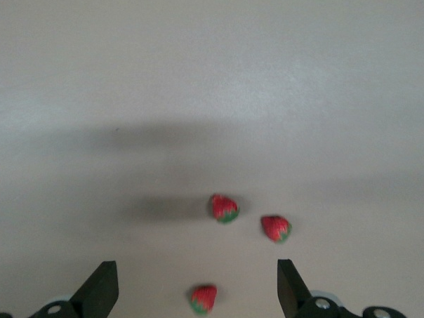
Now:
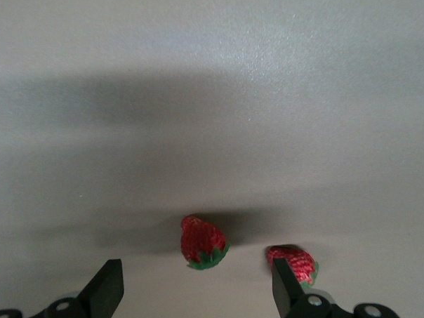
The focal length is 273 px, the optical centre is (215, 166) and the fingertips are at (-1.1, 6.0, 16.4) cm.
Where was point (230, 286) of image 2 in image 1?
[239, 241]
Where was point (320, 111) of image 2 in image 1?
[291, 137]
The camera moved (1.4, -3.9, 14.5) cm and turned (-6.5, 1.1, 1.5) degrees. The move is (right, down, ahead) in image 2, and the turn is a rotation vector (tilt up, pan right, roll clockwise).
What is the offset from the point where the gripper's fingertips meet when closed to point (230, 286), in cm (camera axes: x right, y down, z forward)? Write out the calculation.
Match in image 1: (239, 241)
Lens distortion: small
Without the rotation = (239, 241) rotated by (6.5, -1.1, -1.5) degrees = (235, 208)
Shift in y = 208 − 286 = -78 px
Pixels from centre = 208 − 166 = 42 px
Depth = (focal length × move down − pixels from centre × move ahead) / shift = (273 × (-3.9) − 42 × 14.5) / (-78) = (-1064.7 − 609) / (-78) = -1673.7 / (-78) = 21.5 cm
Right of the camera = (x − centre x) × depth / focal length = (230 − 215) × 21.5 / 273 = 1.2 cm
Down from the camera = (y − centre y) × depth / focal length = (286 − 166) × 21.5 / 273 = 9.5 cm
From the fingertips = (right, down, depth) − fingertips = (1.2, 9.5, 21.5) − (-1.1, 6.0, 16.4) = (2.3, 3.5, 5.1) cm
Would the fingertips close on that exact spot? no
